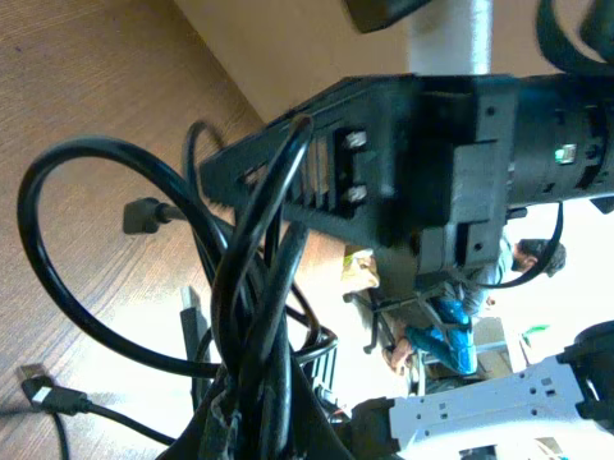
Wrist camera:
sensor-to-point x=477, y=173 distance ... 14 cm
measured depth of point x=490, y=88 ... 14 cm
point x=555, y=326 camera range ... 280 cm
camera depth of point x=435, y=429 ... 45 cm
Distance (point x=555, y=326, point x=475, y=432) ... 280 cm
point x=164, y=258 depth estimate ... 51 cm
viewer distance to point x=326, y=168 ... 16 cm
